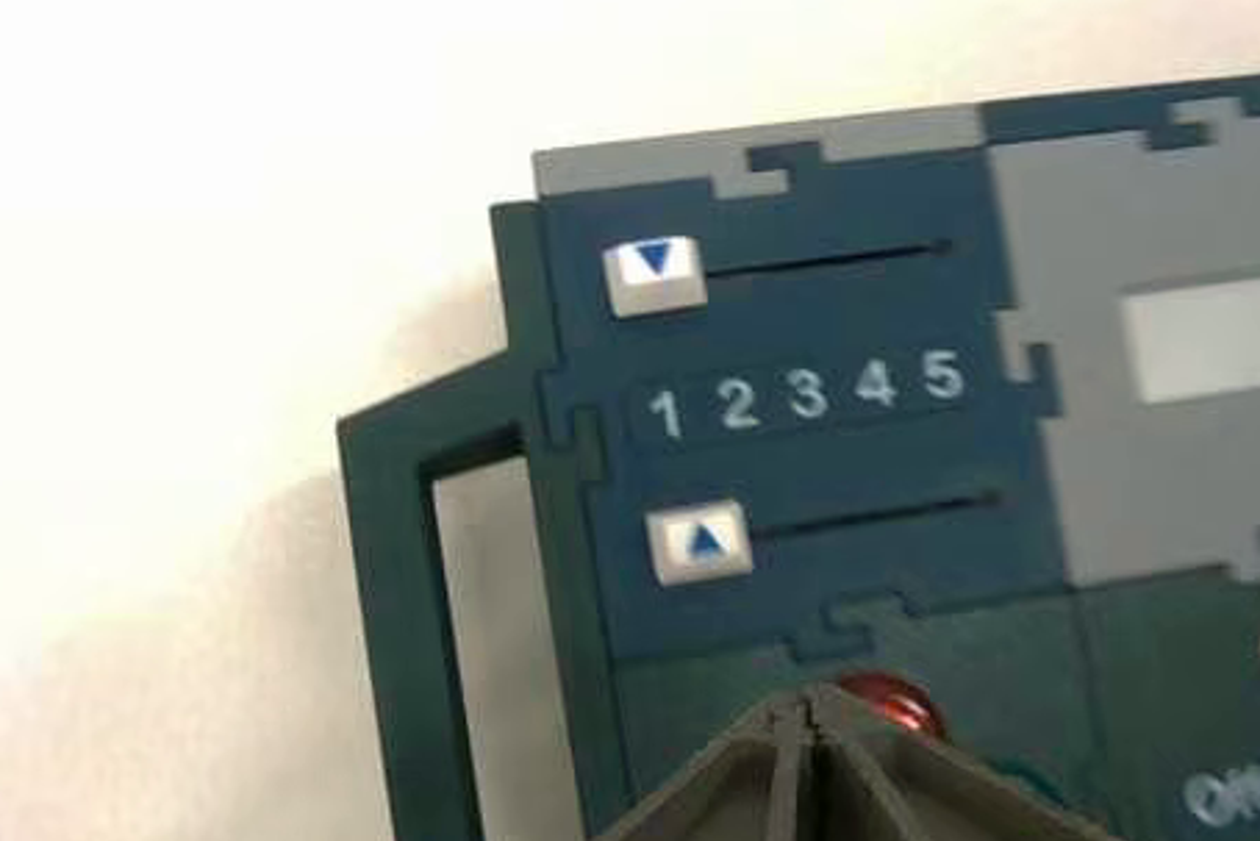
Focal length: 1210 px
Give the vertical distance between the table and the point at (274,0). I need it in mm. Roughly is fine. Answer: 0mm.
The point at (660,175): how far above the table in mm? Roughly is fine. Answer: 87mm.
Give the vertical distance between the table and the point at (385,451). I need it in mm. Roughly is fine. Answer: 86mm.
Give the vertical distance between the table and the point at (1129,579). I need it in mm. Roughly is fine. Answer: 87mm.
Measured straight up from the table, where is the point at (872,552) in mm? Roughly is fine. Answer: 87mm.
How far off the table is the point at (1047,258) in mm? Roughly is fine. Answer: 87mm.
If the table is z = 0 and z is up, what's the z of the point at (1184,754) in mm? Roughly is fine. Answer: 87mm.
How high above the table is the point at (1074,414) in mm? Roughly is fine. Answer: 87mm.
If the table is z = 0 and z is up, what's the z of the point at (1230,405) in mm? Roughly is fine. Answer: 86mm.
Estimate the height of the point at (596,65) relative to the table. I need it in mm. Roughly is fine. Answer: 0mm.
